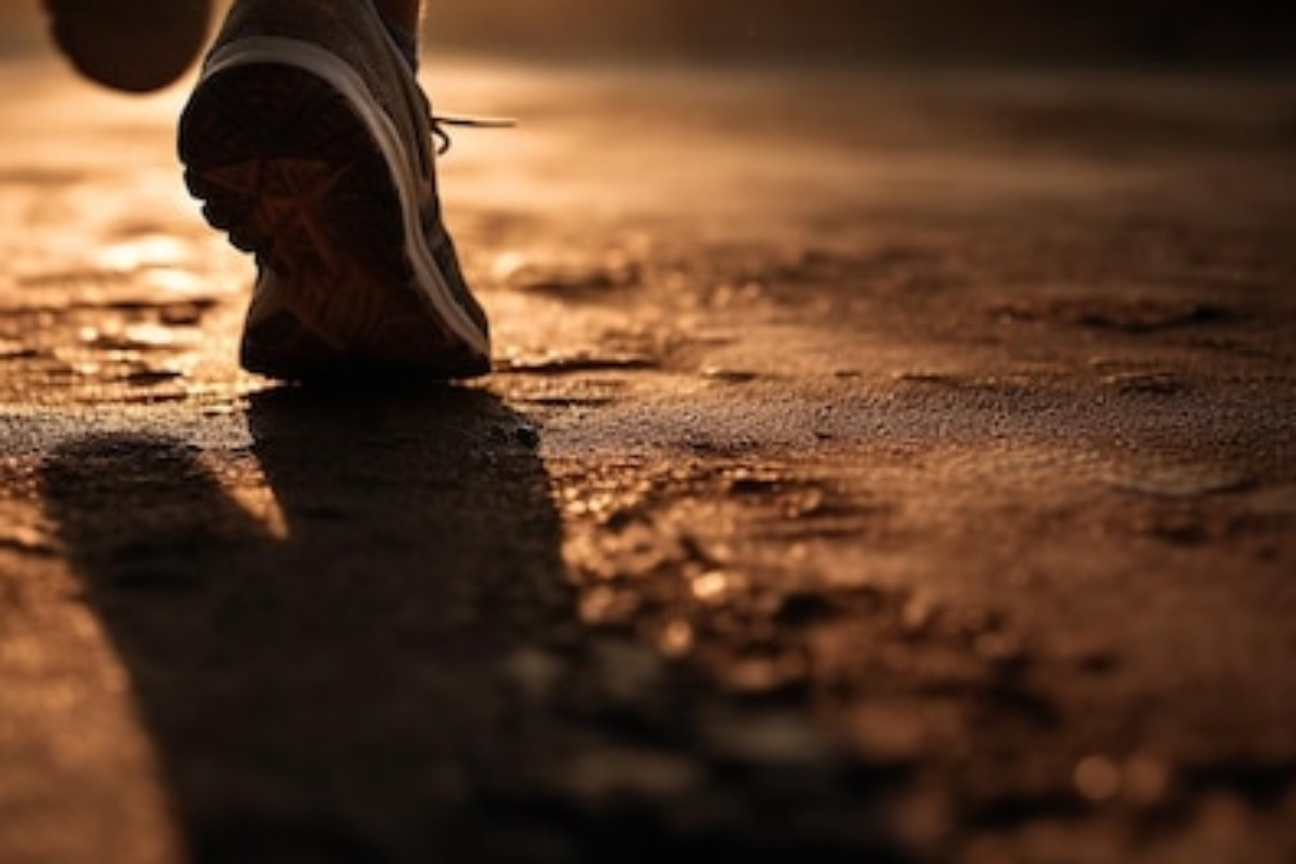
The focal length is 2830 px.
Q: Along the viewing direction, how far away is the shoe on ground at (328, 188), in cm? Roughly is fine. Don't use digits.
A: One hundred seventeen centimetres.
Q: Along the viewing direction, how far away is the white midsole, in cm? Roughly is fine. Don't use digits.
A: One hundred seventeen centimetres.
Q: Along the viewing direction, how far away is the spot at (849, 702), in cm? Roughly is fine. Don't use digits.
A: Eighty-six centimetres.
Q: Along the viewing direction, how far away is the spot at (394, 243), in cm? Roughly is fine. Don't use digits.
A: One hundred eighteen centimetres.
